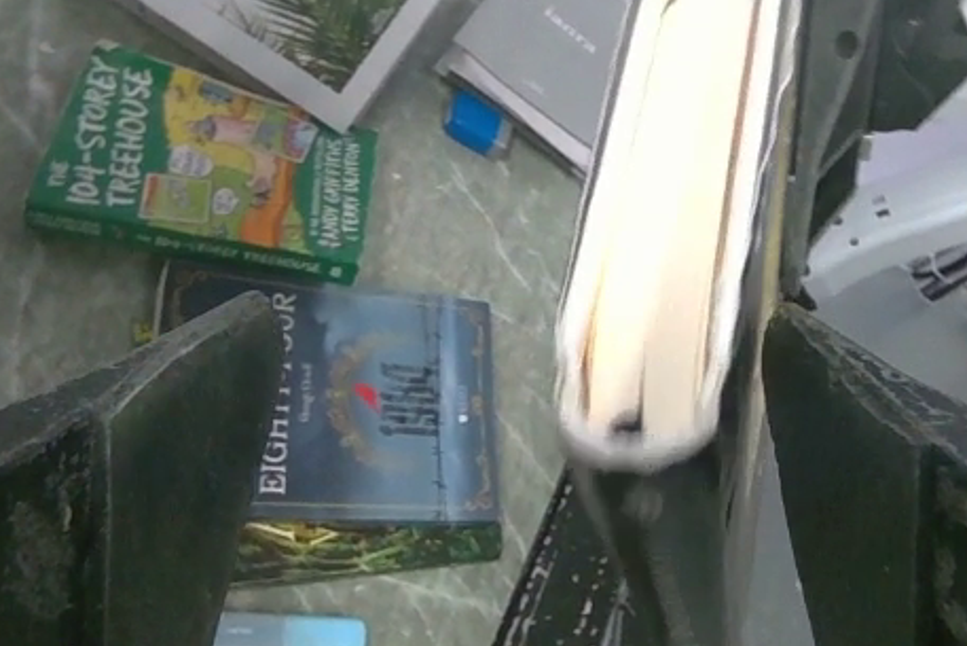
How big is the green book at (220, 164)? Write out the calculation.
Real size ≈ 19.3 cm
Edge pixels: (55, 132), (368, 194)
Apparent size = sqrt((368 - 55)^2 + (194 - 132)^2) = 319 px
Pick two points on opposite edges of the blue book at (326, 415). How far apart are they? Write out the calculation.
Real size ≈ 17.1 cm
Edge pixels: (320, 287), (335, 577)
Apparent size = sqrt((335 - 320)^2 + (577 - 287)^2) = 290 px
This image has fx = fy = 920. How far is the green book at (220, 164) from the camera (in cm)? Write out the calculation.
Distance from the camera = focal length * real size / apparent size = 920 * 19.3 / 319 = 55.7 cm
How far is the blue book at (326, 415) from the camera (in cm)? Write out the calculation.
Distance from the camera = focal length * real size / apparent size = 920 * 17.1 / 290 = 54.2 cm
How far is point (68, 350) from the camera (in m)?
0.519
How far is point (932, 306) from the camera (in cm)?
94.5
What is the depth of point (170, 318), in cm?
52.2
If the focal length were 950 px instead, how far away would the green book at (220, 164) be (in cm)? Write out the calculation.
Distance from the camera = focal length * real size / apparent size = 950 * 19.3 / 319 = 57.5 cm
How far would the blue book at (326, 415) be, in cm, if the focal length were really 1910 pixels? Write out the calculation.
Distance from the camera = focal length * real size / apparent size = 1910 * 17.1 / 290 = 112.6 cm
